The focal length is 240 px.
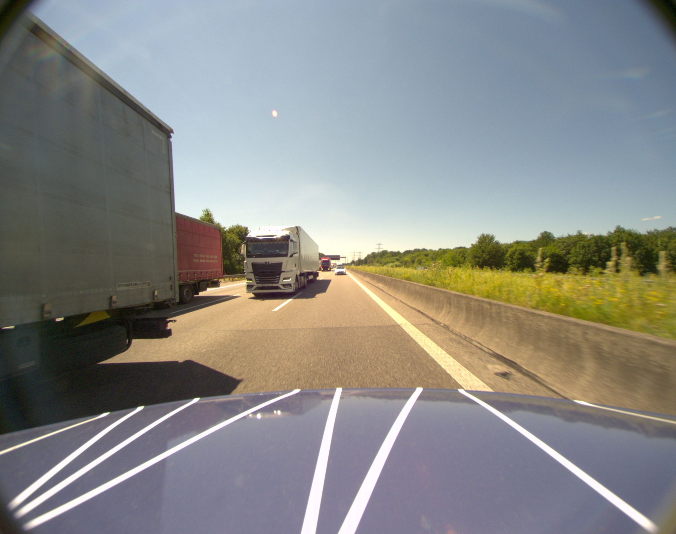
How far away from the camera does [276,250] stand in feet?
46.4

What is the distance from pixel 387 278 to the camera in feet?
44.0

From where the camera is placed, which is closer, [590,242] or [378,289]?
[378,289]

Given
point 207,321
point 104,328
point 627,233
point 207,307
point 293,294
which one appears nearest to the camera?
point 104,328

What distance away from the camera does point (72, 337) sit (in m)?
2.93

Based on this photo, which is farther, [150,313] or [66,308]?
[150,313]

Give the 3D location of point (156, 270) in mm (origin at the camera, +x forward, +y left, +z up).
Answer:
(3706, 2853, -9)

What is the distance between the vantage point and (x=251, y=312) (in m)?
9.04

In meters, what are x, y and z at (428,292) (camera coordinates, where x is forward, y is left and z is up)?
(6.95, -2.62, -0.66)

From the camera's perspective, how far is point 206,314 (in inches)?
354

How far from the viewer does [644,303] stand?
3.33 metres

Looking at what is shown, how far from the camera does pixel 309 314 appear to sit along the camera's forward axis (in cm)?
829

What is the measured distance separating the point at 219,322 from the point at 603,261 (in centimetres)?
8853

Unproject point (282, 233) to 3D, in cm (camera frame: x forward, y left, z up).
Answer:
(1479, 352, 224)

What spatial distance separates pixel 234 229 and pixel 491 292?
179 feet

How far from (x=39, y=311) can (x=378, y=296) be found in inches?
421

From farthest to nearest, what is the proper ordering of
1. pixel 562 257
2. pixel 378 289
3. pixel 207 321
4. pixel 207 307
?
1. pixel 562 257
2. pixel 378 289
3. pixel 207 307
4. pixel 207 321

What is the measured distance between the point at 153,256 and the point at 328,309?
614cm

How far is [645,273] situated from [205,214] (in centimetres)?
9489

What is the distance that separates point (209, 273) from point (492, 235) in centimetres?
7470

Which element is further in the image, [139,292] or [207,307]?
[207,307]

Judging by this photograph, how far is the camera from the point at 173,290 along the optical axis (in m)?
4.05

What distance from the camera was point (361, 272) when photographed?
100 feet
